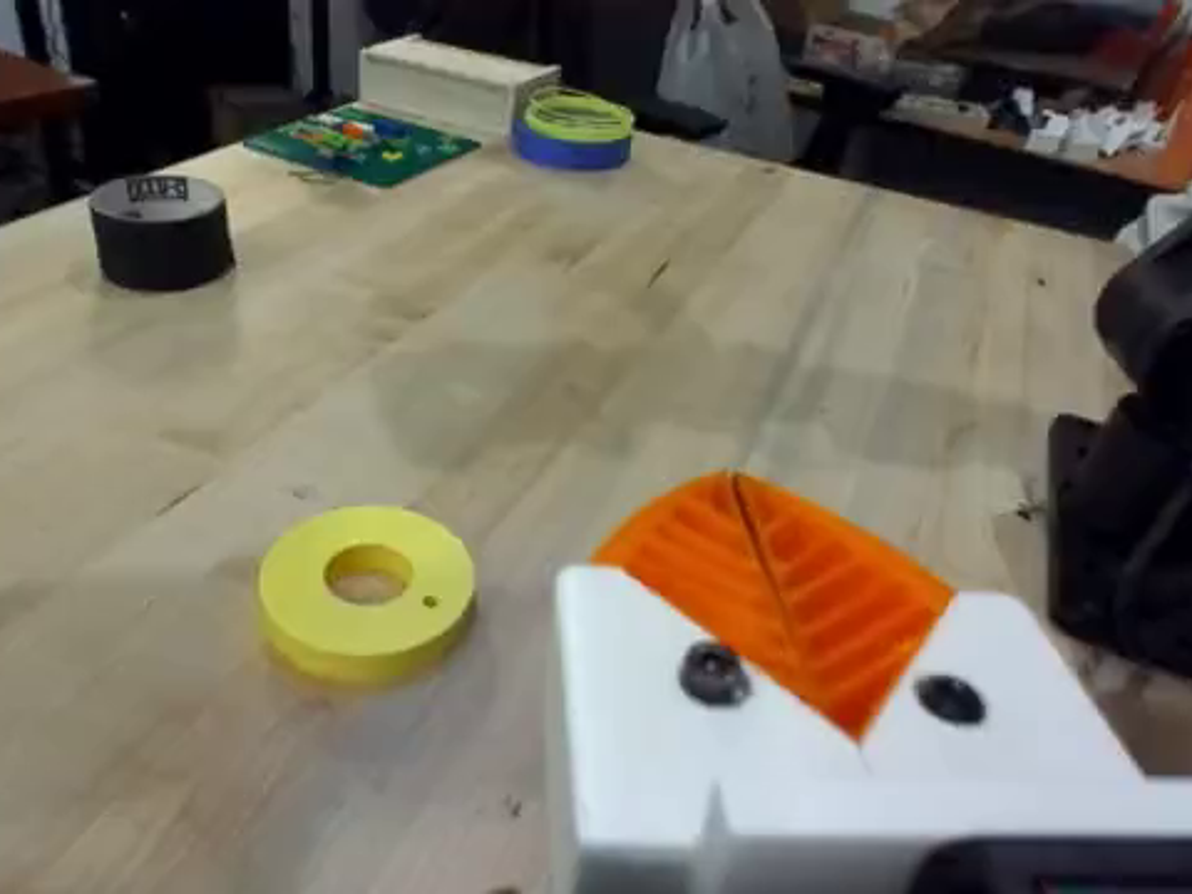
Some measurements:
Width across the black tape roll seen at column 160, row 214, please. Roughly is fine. 8 cm
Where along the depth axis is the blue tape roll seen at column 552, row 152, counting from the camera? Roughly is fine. The depth is 84 cm.
